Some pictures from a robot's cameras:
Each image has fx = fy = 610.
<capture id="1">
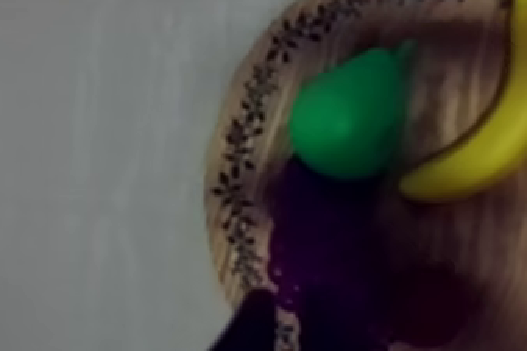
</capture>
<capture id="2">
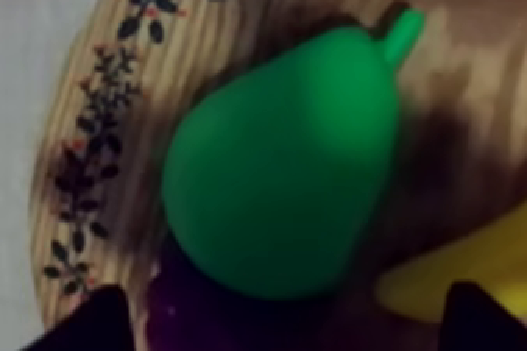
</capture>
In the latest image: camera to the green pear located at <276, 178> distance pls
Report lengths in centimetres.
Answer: 15.6 centimetres
